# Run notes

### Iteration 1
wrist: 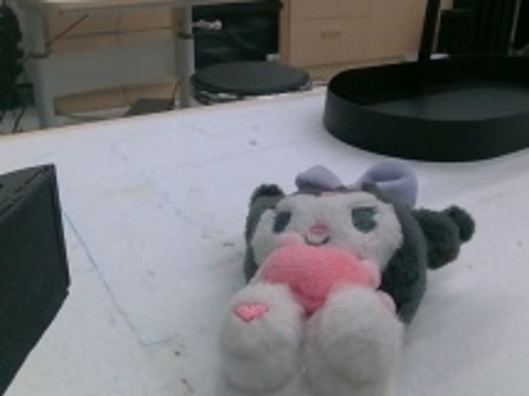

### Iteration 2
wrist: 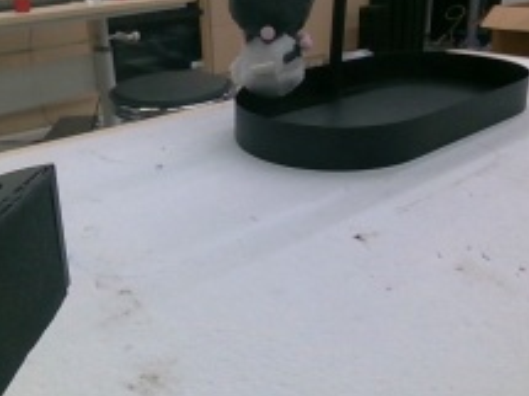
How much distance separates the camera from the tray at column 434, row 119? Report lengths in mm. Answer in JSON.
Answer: {"estimate_mm": 354}
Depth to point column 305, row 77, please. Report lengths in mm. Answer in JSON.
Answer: {"estimate_mm": 469}
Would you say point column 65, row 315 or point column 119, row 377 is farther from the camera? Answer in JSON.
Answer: {"estimate": "point column 65, row 315"}
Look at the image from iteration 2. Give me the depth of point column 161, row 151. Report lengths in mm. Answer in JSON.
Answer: {"estimate_mm": 379}
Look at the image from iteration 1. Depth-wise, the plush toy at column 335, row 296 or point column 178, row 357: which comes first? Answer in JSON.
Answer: {"estimate": "plush toy at column 335, row 296"}
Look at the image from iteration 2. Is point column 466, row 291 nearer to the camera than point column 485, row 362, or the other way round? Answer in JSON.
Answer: {"estimate": "point column 485, row 362"}
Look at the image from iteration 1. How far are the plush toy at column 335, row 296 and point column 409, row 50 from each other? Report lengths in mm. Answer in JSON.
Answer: {"estimate_mm": 3561}
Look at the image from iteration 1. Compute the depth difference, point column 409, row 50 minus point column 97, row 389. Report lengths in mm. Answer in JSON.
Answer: {"estimate_mm": 3250}
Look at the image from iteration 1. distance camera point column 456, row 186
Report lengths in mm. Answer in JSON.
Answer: {"estimate_mm": 322}
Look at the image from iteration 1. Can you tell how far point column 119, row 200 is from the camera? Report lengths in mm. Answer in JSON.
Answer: {"estimate_mm": 296}
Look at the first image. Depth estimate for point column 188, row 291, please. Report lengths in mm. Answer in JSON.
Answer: {"estimate_mm": 221}
